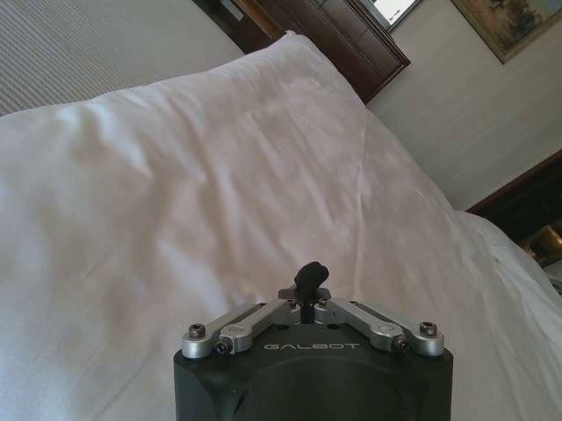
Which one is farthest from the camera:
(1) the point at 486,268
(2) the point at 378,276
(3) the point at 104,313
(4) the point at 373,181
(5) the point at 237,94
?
(1) the point at 486,268

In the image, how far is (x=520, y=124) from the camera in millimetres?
2975

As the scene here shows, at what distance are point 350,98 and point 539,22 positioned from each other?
2.589 m

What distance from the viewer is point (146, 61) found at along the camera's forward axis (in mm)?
720

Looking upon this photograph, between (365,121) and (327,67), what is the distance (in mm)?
284

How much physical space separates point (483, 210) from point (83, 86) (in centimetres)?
352.3

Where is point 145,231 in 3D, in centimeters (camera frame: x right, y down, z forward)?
(-8.8, 1.0, 22.1)

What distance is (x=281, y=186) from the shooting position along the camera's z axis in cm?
39.6

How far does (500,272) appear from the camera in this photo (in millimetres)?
1150

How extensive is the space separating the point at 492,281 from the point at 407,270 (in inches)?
19.45

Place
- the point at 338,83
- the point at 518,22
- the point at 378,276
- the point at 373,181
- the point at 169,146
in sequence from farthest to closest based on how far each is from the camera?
the point at 518,22
the point at 338,83
the point at 373,181
the point at 378,276
the point at 169,146

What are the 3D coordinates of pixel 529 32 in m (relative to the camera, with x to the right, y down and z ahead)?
(1.910, -1.418, 2.662)

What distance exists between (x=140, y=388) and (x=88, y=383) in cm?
2.4

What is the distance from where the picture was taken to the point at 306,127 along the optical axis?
619mm

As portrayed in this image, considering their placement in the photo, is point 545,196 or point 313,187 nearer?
point 313,187

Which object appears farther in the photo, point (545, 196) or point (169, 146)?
point (545, 196)

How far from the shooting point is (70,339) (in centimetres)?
15.6

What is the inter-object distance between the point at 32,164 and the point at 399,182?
0.763 meters

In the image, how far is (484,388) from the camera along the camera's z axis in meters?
0.465

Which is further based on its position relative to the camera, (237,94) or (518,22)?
(518,22)

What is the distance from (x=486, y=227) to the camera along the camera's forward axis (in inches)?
57.94

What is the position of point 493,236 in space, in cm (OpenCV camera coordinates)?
(85.7, 8.4, 140.6)

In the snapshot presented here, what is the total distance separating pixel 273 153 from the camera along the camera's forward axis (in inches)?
17.15
